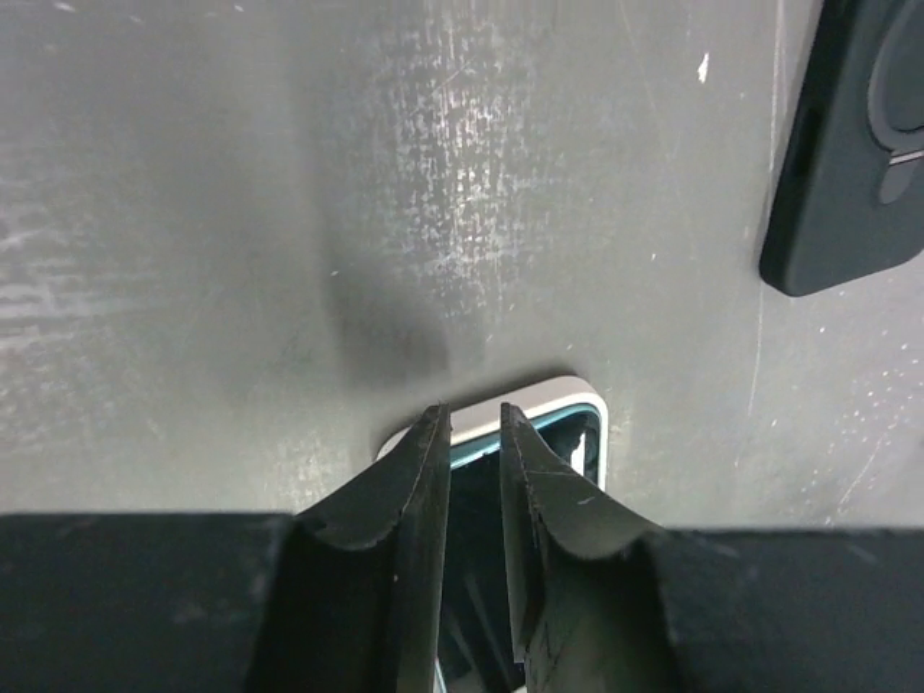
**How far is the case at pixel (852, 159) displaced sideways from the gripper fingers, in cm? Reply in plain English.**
The side offset from the fingertips to the case at pixel (852, 159) works out to 11.3 centimetres to the right.

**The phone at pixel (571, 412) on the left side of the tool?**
Nope.

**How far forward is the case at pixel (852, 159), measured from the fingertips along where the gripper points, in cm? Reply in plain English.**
The approach depth from the fingertips to the case at pixel (852, 159) is about 7.0 centimetres.

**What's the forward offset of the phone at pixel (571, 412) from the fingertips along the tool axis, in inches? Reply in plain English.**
The approach depth from the fingertips to the phone at pixel (571, 412) is about 0.6 inches.

